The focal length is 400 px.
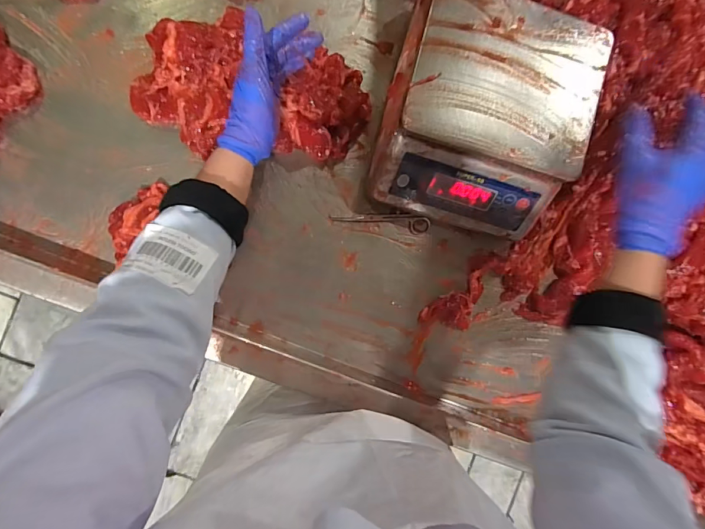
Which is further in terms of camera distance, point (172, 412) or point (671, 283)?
point (671, 283)

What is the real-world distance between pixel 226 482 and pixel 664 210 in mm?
444

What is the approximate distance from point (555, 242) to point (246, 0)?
53.9 cm

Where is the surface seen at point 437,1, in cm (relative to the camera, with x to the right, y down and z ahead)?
(9.4, -29.3, 43.5)

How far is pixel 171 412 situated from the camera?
31.6 cm

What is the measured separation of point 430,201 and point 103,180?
0.414 m

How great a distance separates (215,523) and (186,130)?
1.426 ft

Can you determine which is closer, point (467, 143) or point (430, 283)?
point (467, 143)

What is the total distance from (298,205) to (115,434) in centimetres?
34.6

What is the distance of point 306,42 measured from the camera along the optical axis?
45.5cm

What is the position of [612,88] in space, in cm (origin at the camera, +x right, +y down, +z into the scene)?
(33.9, -23.1, 52.1)

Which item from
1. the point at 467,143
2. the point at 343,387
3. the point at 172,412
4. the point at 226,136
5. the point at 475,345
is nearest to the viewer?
the point at 172,412

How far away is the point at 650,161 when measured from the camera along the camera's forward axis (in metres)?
0.394

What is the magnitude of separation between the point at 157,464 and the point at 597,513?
11.80 inches

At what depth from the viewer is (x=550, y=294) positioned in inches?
22.93

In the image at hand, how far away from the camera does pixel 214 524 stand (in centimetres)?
20.6

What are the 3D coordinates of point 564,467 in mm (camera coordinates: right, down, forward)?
(167, 160, 327)

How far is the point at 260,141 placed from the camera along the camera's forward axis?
40.9 cm

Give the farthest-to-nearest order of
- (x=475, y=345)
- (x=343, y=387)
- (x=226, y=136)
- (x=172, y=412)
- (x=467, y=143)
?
1. (x=475, y=345)
2. (x=343, y=387)
3. (x=467, y=143)
4. (x=226, y=136)
5. (x=172, y=412)

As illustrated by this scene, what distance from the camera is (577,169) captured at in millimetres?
464

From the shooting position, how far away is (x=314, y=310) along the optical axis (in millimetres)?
538

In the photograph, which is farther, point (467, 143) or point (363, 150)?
point (363, 150)

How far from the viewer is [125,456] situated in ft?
0.786
